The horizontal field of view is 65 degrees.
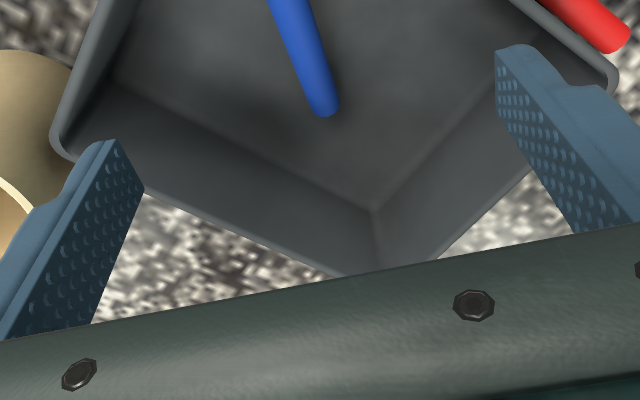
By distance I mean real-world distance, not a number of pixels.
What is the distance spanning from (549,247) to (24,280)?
101 millimetres

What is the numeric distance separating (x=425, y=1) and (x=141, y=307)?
286 mm

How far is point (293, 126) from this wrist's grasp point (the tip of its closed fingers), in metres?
0.131

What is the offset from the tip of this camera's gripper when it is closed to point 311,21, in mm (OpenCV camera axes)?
(1, -50, 54)

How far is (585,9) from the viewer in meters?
0.236

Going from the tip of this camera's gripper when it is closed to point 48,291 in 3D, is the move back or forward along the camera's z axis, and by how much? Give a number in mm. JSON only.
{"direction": "back", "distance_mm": 43}

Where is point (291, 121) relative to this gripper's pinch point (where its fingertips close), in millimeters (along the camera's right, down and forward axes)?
(-11, -21, 128)

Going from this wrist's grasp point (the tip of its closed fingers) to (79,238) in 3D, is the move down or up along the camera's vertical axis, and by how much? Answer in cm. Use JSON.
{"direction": "down", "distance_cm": 3.2}

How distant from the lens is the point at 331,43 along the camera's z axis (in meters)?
0.253

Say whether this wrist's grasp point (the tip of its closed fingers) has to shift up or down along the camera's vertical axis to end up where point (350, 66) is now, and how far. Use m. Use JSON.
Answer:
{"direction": "up", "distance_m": 0.046}

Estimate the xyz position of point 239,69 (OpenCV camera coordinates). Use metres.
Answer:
(-0.041, -0.067, 0.260)

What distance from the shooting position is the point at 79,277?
0.392 feet

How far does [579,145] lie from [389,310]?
0.199ft

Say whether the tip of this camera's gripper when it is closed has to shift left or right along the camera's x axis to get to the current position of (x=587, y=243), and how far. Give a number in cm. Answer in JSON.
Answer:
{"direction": "right", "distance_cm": 3.7}

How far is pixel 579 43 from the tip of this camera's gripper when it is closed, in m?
0.110

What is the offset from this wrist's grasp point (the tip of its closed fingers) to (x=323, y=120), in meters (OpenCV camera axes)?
(0.006, -0.021, 0.128)

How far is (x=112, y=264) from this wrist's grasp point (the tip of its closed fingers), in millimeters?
67

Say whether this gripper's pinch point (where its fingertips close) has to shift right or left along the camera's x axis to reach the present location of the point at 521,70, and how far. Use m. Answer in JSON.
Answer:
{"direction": "right", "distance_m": 0.055}

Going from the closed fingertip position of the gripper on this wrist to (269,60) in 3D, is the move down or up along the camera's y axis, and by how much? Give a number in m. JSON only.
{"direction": "up", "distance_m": 0.048}

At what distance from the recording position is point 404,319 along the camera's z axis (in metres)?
0.060
